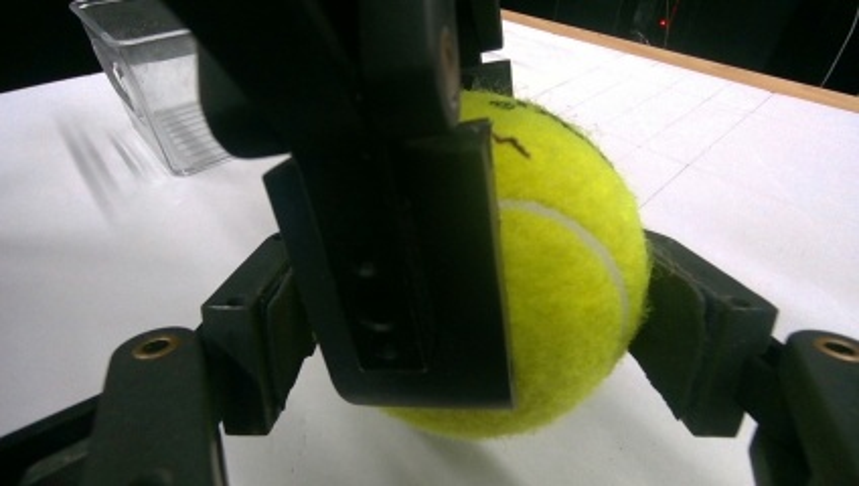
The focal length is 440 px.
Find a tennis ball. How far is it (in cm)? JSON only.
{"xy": [574, 248], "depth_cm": 5.3}
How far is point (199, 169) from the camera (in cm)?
24.8
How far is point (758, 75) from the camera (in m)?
0.380
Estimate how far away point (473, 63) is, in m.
0.095
